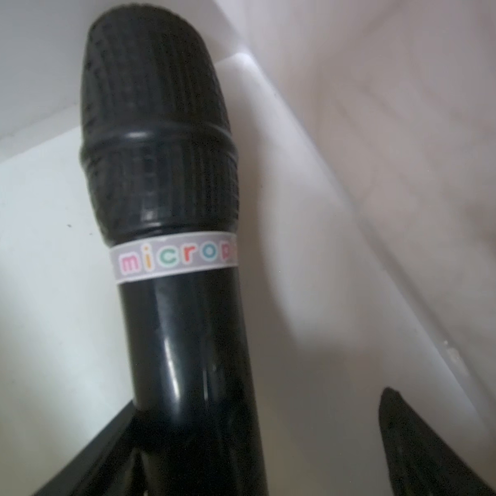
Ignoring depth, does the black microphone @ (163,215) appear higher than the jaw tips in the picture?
yes
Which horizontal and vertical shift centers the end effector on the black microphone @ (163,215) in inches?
1.1 inches to the left, 2.4 inches up
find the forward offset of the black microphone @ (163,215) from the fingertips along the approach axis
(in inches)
roughly 0.3 inches
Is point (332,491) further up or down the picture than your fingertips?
down
